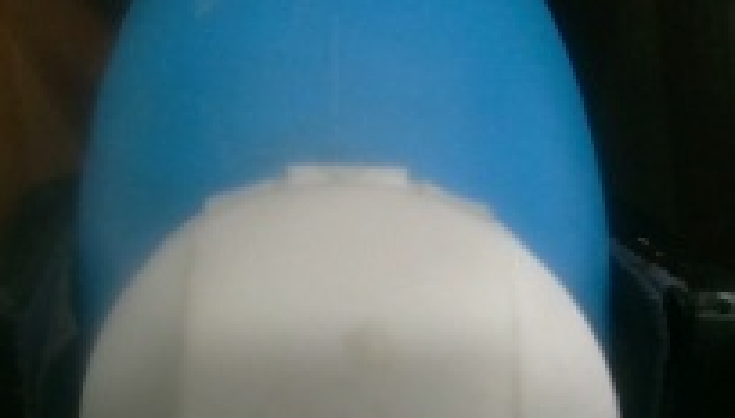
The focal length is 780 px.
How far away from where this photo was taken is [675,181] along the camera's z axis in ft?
0.308

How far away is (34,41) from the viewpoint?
12.3 cm

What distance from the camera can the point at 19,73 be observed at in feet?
0.378

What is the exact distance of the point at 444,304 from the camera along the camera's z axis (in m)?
0.063

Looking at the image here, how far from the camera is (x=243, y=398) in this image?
6.0 centimetres

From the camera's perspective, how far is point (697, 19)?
103 mm

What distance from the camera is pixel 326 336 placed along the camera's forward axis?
0.200 feet

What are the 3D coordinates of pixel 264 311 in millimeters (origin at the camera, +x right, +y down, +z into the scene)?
(-8, 8, 61)

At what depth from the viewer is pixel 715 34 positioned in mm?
100

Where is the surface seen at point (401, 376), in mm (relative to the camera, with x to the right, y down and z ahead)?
(2, 13, 61)

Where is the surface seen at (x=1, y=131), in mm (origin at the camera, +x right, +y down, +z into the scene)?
(-43, -9, 87)

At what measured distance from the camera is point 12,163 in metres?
0.090
